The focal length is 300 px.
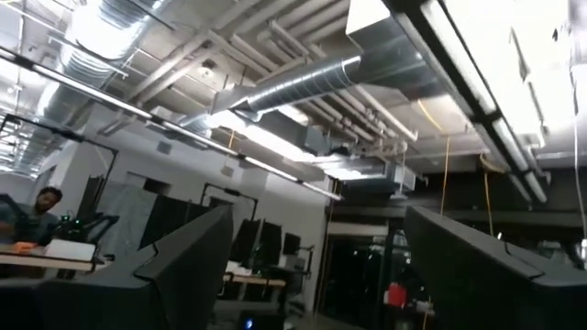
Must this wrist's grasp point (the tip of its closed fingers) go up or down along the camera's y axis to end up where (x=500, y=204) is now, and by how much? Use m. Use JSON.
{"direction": "down", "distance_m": 0.494}

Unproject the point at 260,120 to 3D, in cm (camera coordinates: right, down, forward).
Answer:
(-45.2, -60.3, 379.4)

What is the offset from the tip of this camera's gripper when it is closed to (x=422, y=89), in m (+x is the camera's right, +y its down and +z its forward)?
(1.010, -0.650, 2.264)

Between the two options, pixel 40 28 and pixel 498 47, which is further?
pixel 40 28

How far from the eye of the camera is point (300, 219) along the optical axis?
5560 millimetres

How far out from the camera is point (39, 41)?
11.645 ft

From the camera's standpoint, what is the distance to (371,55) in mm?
2077

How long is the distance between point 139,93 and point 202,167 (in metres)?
1.72

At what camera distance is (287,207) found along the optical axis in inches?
218.75

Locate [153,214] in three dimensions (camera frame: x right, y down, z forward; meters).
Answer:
(-2.525, 0.825, 5.258)

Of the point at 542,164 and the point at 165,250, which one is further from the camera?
the point at 542,164

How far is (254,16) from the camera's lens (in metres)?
2.56

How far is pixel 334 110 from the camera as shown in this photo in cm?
386.0

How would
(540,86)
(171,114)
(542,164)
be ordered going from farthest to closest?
1. (171,114)
2. (542,164)
3. (540,86)

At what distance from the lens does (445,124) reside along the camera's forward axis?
11.847 feet

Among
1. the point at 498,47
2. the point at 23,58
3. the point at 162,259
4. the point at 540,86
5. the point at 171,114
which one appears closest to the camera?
the point at 162,259

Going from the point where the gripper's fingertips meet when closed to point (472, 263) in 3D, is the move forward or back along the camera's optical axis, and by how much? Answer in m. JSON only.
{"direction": "back", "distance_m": 0.038}

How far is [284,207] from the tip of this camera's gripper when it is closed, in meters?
5.49

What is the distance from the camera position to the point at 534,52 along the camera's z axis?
2.32m

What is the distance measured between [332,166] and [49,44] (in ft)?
14.21

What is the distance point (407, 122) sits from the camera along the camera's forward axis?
377.7 centimetres

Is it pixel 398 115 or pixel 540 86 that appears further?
pixel 398 115

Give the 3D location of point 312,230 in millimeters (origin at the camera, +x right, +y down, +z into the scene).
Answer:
(315, 1174, 5554)

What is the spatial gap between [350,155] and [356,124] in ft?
2.24

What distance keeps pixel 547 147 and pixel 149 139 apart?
6.04m

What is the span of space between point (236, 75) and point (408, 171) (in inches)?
127.43

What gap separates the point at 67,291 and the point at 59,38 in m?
4.21
